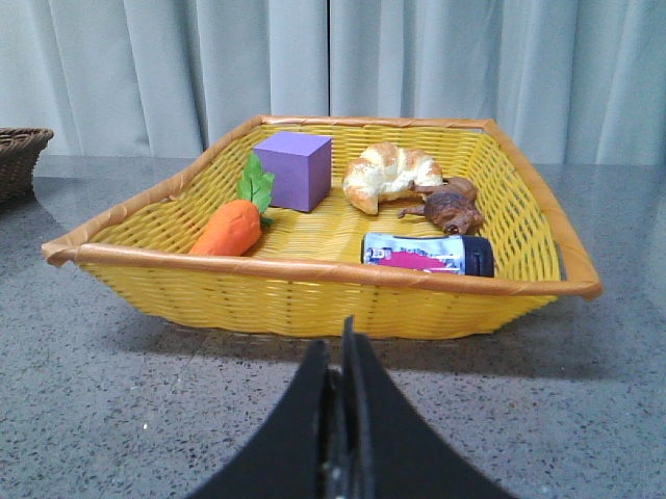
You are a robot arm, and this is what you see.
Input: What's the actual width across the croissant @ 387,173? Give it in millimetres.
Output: Approx. 61 millimetres.
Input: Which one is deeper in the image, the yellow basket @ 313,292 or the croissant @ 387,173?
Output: The croissant.
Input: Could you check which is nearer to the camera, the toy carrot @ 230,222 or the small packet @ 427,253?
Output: The small packet.
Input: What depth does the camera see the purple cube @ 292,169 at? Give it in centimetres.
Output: Approx. 49.0 centimetres.
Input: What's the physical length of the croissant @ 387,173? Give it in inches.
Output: Approx. 3.7 inches.
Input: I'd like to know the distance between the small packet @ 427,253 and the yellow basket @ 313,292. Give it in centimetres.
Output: Approx. 8.1 centimetres.
